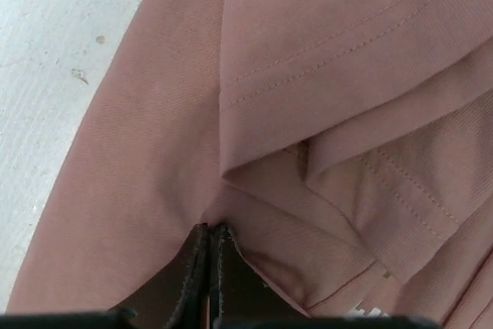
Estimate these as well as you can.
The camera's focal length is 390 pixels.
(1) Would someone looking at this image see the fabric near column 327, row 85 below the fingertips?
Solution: No.
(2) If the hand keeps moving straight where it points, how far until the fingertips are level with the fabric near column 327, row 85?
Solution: 1.5 cm.
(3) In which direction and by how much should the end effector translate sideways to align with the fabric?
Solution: Right: 3.5 cm.
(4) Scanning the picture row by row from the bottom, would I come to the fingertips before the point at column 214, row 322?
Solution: No.
